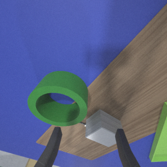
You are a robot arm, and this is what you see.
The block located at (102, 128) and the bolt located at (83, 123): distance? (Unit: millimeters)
81mm
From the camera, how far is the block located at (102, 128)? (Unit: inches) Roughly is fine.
8in
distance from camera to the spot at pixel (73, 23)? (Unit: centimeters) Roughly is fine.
14cm
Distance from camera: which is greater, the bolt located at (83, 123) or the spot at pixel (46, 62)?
the bolt located at (83, 123)
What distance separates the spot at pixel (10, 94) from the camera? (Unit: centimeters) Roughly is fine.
22cm
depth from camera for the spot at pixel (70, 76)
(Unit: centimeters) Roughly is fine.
17cm
